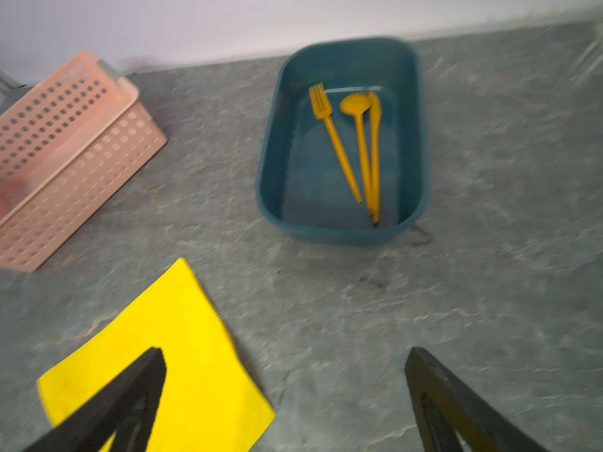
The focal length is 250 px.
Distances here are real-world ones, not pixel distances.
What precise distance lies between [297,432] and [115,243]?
1.054 ft

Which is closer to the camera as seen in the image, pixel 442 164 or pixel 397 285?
pixel 397 285

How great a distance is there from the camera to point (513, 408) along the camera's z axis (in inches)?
8.77

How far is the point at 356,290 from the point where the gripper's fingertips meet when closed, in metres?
0.188

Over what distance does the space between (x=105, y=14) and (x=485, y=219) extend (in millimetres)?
664

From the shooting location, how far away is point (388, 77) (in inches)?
13.25

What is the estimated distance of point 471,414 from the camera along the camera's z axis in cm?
6.9

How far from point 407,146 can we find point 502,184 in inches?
4.18

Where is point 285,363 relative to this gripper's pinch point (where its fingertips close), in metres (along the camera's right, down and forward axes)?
(-0.010, 0.082, 0.162)

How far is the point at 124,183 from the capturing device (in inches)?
14.81

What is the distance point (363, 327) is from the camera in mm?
259

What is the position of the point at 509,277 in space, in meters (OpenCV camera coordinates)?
(0.197, 0.045, 0.257)

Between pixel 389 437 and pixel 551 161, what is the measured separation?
0.313m

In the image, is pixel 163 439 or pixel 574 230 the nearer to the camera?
pixel 163 439

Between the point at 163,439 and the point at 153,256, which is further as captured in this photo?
the point at 153,256

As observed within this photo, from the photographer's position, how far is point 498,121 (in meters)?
0.318

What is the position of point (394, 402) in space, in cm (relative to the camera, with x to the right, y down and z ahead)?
(8.1, 14.6, 23.5)

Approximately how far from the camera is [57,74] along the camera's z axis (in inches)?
15.19

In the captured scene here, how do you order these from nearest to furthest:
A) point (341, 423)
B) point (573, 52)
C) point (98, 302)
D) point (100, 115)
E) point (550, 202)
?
point (341, 423) → point (550, 202) → point (98, 302) → point (573, 52) → point (100, 115)

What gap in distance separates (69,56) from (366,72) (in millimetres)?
626

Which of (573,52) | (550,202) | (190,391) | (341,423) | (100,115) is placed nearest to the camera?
(341,423)

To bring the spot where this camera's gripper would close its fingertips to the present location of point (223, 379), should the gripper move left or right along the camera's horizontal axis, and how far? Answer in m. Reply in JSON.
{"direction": "left", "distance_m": 0.072}

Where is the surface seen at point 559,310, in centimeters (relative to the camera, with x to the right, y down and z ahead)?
(22.7, 6.9, 24.2)

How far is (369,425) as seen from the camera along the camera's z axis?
23.1 cm

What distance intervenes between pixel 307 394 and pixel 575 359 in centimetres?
22.6

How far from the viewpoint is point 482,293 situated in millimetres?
255

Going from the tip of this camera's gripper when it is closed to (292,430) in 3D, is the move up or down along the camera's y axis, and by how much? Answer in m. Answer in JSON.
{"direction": "down", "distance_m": 0.128}
